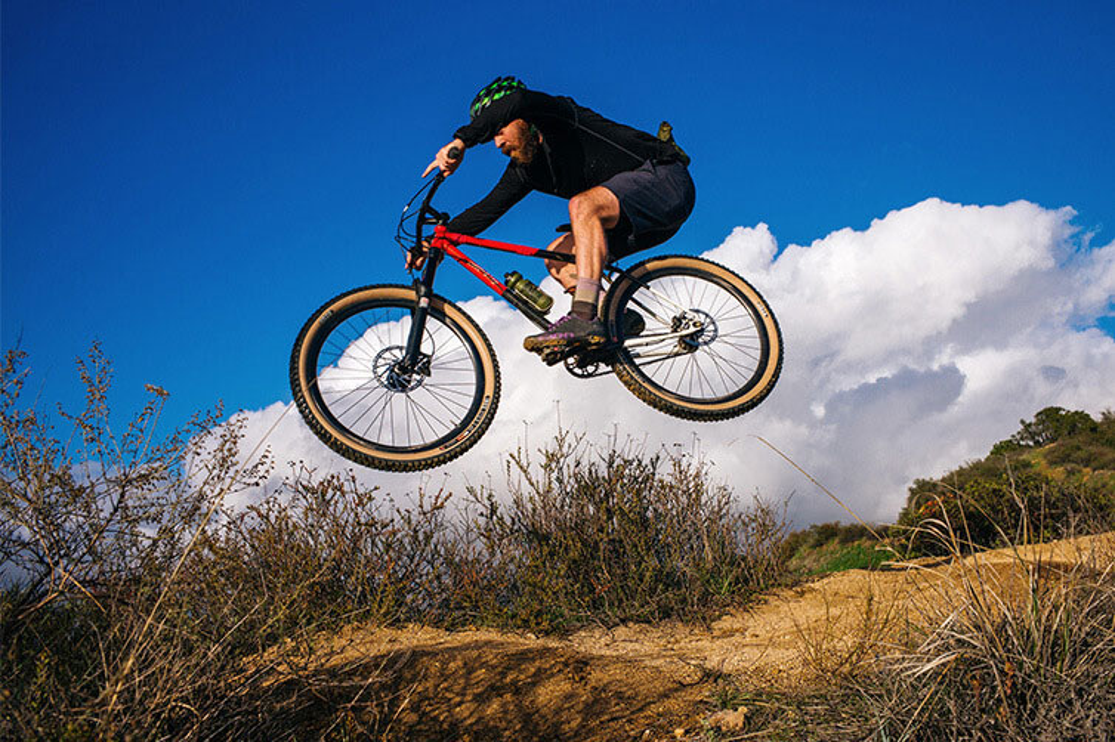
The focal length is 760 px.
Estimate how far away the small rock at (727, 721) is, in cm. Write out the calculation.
Edges: (707, 719), (747, 712)
Real size ~ 19.3 cm
Size in pixels = sqrt((747 - 707)**2 + (719 - 712)**2) = 41 px
Depth = focal length * real size / size in pixels = 760 * 19.3 / 41 = 357.8 cm
